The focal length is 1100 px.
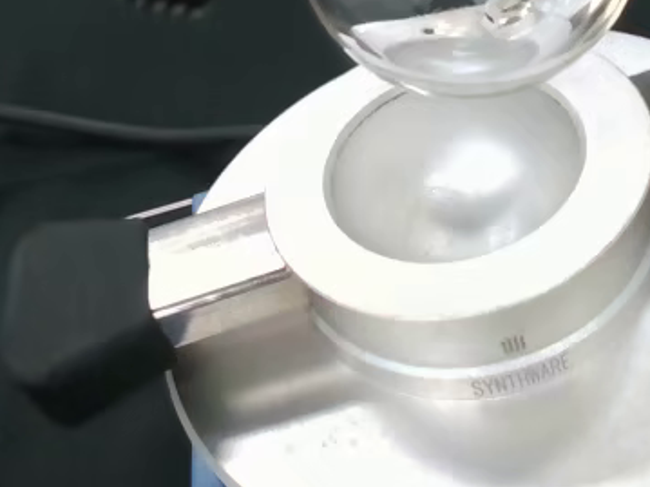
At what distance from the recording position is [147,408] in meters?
0.351

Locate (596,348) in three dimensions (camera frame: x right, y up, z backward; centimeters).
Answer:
(5.1, -2.0, -21.0)

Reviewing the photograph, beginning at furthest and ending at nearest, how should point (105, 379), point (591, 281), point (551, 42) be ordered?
point (105, 379)
point (591, 281)
point (551, 42)

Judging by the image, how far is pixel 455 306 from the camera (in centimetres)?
19.7

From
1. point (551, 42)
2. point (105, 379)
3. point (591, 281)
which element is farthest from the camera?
point (105, 379)

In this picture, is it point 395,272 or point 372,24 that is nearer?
point 372,24

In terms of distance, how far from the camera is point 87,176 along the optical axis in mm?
430

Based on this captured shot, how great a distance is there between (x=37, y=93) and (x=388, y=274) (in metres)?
0.310

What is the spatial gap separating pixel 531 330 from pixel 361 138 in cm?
5.9

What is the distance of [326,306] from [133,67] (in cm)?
28.4

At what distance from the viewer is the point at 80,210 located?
41.9cm

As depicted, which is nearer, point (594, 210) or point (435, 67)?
point (435, 67)

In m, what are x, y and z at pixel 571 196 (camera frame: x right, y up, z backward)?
(0.046, 0.009, -0.204)

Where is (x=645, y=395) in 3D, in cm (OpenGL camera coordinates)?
(5.9, -2.8, -20.5)

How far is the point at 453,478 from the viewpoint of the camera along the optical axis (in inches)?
8.08

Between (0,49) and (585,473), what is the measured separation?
38.2 cm

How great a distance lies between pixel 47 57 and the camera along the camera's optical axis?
48.9 centimetres

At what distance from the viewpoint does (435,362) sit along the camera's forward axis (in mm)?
208

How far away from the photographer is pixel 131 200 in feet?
1.362

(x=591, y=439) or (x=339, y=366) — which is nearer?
(x=591, y=439)

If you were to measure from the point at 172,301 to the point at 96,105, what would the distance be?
25.6cm

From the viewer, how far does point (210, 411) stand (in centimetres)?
22.7

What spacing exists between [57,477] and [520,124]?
19.4cm
